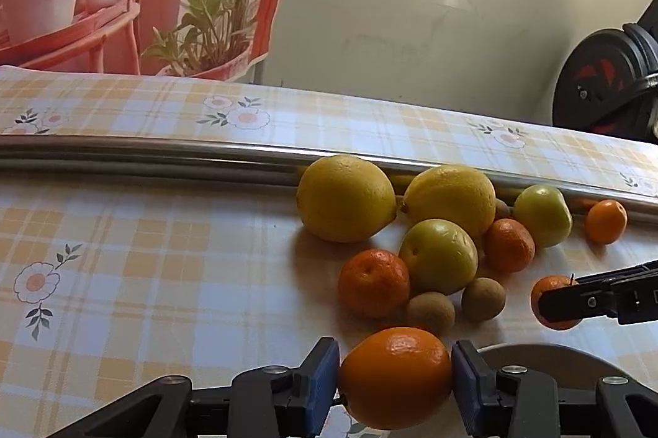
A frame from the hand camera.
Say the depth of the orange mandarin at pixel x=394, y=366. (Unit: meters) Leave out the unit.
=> 0.123
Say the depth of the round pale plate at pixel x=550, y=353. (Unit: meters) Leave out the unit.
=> 0.240
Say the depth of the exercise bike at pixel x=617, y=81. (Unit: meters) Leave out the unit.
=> 1.145
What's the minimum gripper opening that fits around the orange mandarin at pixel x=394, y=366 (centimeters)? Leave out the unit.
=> 3.3
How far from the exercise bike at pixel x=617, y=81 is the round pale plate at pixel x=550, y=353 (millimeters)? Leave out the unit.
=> 1174
